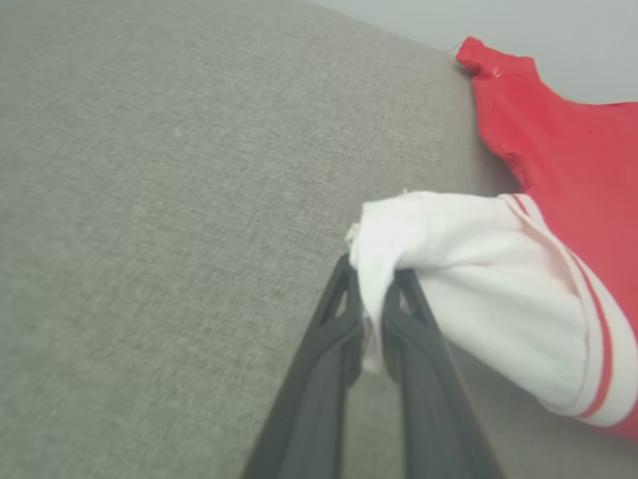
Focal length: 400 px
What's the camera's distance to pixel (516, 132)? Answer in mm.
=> 256 mm
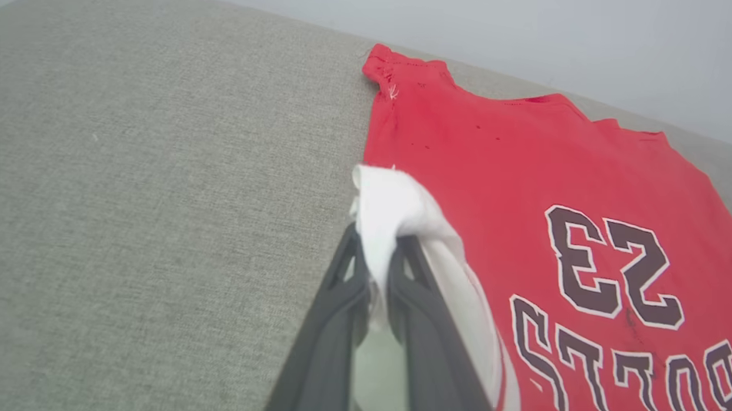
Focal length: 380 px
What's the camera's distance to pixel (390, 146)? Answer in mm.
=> 273 mm
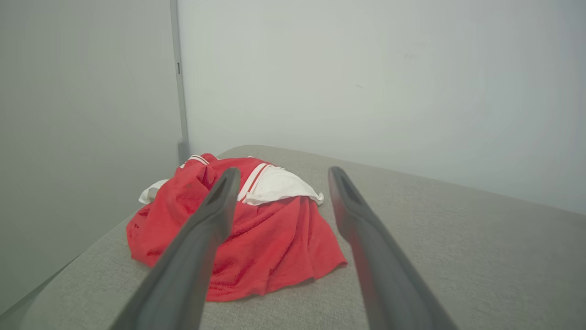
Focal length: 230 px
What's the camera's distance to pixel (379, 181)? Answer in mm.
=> 450 mm
